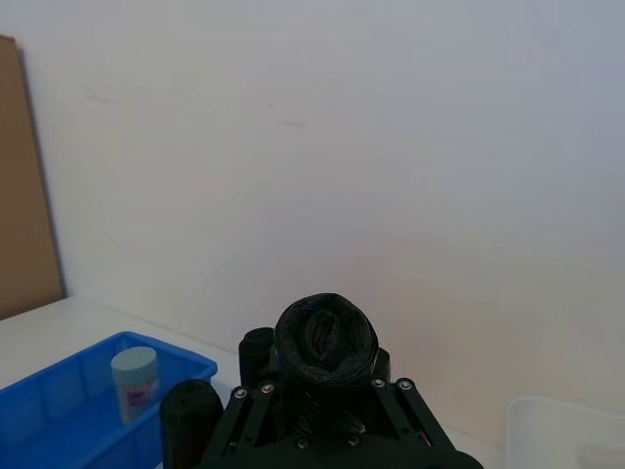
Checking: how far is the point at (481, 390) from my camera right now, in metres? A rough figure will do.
around 0.42m

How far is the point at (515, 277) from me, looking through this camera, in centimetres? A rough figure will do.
around 38cm

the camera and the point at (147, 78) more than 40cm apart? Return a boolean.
true

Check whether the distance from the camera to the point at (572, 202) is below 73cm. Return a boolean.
true

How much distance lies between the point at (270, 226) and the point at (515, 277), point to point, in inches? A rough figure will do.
around 12in

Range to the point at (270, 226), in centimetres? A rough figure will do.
around 51cm

